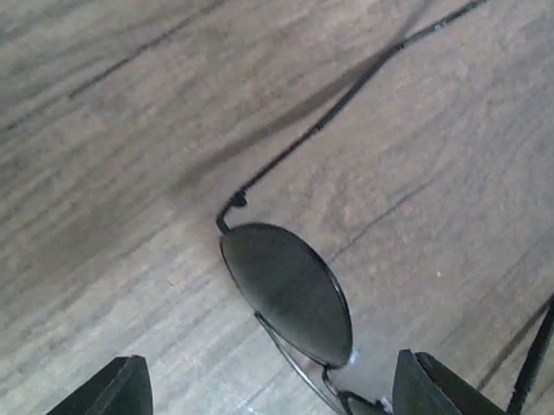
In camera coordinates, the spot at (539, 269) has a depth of 23.7 cm.
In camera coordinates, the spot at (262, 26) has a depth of 18.9 cm.
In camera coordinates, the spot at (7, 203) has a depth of 15.6 cm.
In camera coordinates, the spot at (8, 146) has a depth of 15.6 cm.
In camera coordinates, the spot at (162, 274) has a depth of 17.3 cm.
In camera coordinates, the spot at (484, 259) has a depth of 22.5 cm.
